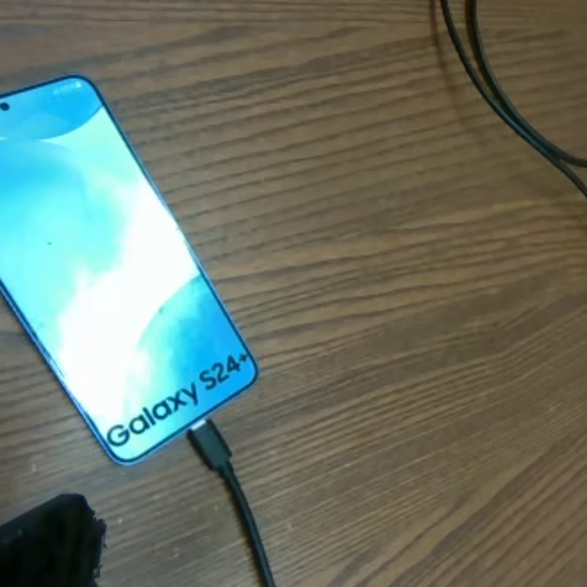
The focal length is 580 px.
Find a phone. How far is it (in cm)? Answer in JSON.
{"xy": [75, 259], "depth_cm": 24.3}
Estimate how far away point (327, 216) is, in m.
0.316
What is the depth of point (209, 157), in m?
0.285
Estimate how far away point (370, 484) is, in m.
0.313
